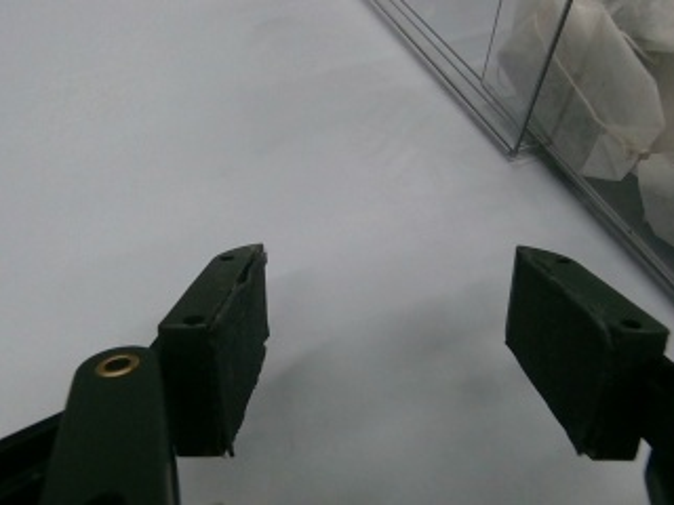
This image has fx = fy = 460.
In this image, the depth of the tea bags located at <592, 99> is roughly 0.126 m.
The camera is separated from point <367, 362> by 0.118 m.
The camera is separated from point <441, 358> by 0.118 m.
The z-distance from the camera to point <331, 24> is 0.214 m.
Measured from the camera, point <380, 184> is 0.154 m away.
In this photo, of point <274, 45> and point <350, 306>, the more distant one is point <274, 45>.
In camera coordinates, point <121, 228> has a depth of 0.147 m.
